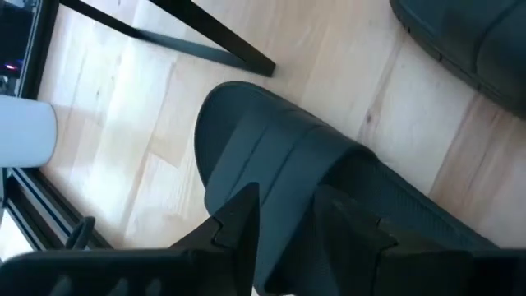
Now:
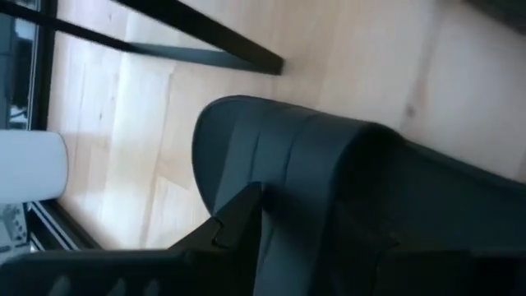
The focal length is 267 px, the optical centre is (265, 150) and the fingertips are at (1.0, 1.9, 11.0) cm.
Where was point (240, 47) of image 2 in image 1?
[239, 47]
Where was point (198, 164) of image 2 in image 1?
[199, 140]
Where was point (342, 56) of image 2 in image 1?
[323, 67]
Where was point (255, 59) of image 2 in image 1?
[251, 60]
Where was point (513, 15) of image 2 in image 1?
[446, 56]
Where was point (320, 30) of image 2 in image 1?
[309, 45]
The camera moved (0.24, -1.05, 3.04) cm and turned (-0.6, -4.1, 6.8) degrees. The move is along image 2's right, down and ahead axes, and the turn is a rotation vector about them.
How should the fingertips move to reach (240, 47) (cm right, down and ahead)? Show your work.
In image 1: (239, 47)
Lens distortion: small
With the camera's turn undone = (239, 47) rotated by (0.6, 4.1, -6.8) degrees = (246, 47)
Parallax in x = 246 - 240 = 6 px, too small to triangulate
Estimated depth ≈ 13.8 cm
Right of the camera = (x - centre x) * depth / focal length = (240 - 265) * 13.8 / 267 = -1.3 cm
Down from the camera = (y - centre y) * depth / focal length = (47 - 150) * 13.8 / 267 = -5.3 cm
Offset = (right, down, depth) - fingertips = (-1.3, -5.3, 13.8) - (1.0, 1.9, 11.0) = (-2.3, -7.2, 2.8) cm
Between the fingers? no
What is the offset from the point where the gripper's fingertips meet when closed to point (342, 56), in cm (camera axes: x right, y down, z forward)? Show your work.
In image 1: (323, 67)
Lens distortion: small
With the camera's turn undone = (323, 67) rotated by (0.6, 4.1, -6.8) degrees = (333, 55)
Parallax in x = 333 - 342 = -9 px, too small to triangulate
Estimated depth ≈ 14.9 cm
Right of the camera = (x - centre x) * depth / focal length = (342 - 265) * 14.9 / 267 = 4.3 cm
Down from the camera = (y - centre y) * depth / focal length = (56 - 150) * 14.9 / 267 = -5.2 cm
Offset = (right, down, depth) - fingertips = (4.3, -5.2, 14.9) - (1.0, 1.9, 11.0) = (3.3, -7.1, 3.9) cm
Between the fingers? no
